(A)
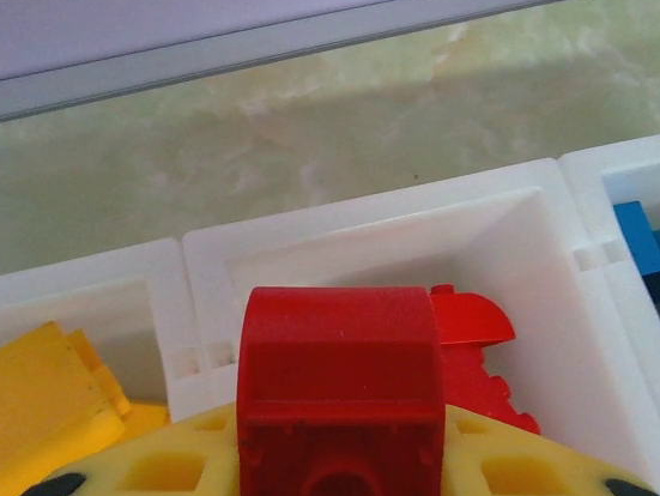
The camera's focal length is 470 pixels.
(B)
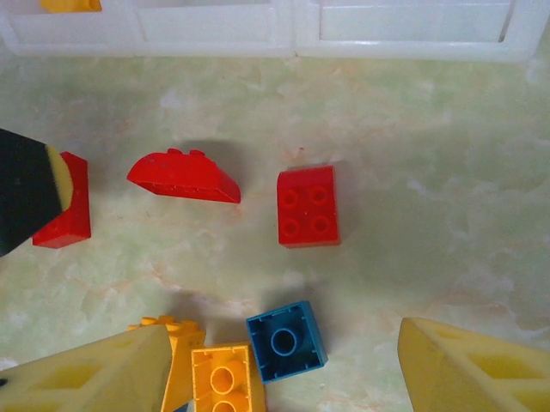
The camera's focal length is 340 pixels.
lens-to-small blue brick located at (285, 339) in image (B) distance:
17 cm.
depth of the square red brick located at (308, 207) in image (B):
18 cm.
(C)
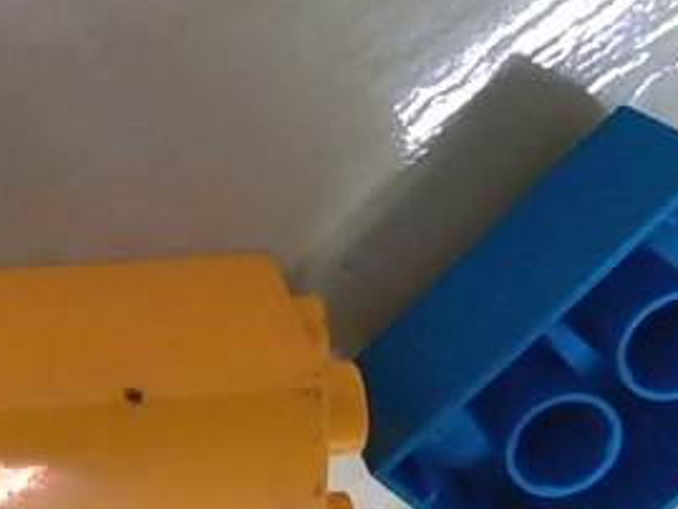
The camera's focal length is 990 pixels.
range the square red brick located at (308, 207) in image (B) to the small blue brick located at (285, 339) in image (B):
7 cm.
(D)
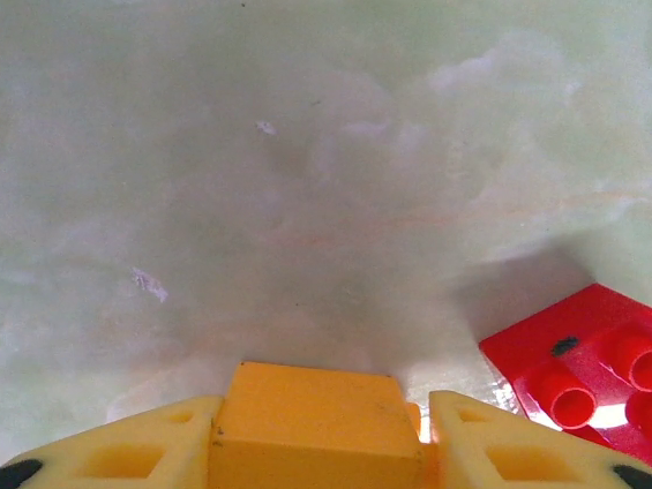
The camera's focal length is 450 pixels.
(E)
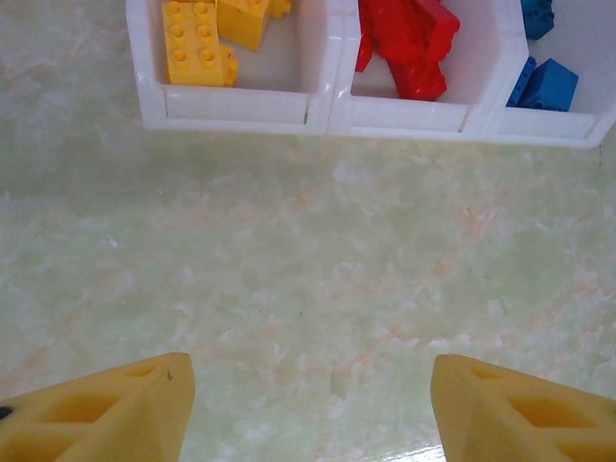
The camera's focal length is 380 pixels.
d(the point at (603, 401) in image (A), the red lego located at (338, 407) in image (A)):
11 cm.
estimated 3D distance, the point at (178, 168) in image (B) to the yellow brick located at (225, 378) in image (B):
12 cm.
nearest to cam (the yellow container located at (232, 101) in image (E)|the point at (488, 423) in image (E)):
The point at (488, 423) in image (E).
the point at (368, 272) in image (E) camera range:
29 cm.
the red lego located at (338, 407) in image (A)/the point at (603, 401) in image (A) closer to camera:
The red lego located at (338, 407) in image (A).
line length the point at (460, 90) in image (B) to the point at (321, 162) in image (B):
9 cm.
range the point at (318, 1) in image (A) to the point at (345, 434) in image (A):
26 cm.
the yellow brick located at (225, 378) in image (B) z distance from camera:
17 cm.
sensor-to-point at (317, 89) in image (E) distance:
25 cm.
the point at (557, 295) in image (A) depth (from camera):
15 cm.
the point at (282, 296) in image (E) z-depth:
27 cm.
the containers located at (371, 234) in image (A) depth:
14 cm.
